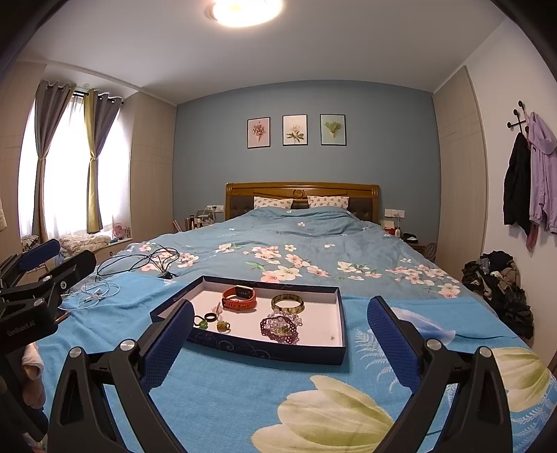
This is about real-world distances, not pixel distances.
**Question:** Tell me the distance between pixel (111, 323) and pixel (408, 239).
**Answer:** About 255.6cm

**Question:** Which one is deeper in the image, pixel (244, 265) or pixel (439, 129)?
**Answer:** Pixel (439, 129)

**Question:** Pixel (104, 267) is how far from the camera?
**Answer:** About 77.7cm

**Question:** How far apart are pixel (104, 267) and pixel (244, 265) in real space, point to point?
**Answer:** About 73.5cm

